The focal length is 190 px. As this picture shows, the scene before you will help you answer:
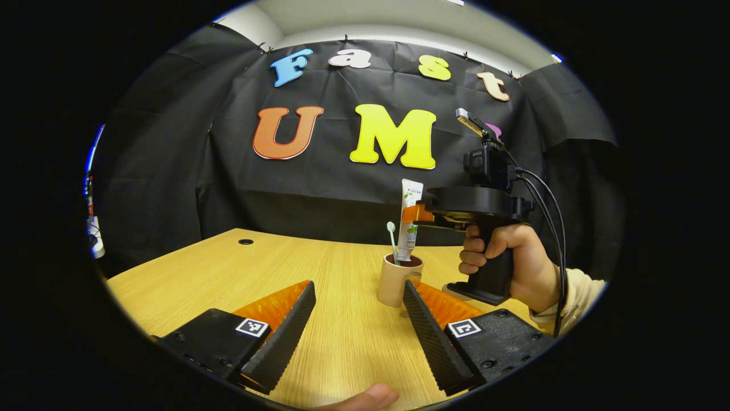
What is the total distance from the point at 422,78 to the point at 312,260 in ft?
3.435

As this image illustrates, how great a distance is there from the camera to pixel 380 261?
52.0cm

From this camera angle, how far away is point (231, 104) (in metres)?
0.540

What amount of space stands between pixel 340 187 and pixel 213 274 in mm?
521

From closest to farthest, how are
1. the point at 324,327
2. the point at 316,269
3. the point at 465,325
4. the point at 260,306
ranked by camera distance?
the point at 465,325, the point at 260,306, the point at 324,327, the point at 316,269

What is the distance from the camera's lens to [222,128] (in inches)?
21.53

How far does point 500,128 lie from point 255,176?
1.178 metres

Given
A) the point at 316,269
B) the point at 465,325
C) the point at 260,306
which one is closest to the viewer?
the point at 465,325

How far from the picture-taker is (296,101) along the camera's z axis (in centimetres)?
63.5

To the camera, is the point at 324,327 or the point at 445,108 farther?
the point at 445,108

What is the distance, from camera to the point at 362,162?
664 mm

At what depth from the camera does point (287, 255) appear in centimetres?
46.8

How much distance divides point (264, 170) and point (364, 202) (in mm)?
418

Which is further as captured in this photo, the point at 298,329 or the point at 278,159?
the point at 278,159

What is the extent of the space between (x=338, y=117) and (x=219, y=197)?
0.632m

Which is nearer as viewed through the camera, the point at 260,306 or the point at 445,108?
the point at 260,306

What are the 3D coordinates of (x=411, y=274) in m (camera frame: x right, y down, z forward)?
(0.079, 0.115, 0.268)

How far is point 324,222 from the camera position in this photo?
66.4cm

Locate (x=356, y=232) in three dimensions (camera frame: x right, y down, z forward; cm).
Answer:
(-2.0, 8.9, 67.8)

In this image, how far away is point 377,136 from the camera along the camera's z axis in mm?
659

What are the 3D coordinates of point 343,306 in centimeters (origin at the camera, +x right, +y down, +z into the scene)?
(-3.2, 18.2, 26.6)

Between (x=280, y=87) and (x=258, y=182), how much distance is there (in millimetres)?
555

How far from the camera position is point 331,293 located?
30.8 cm
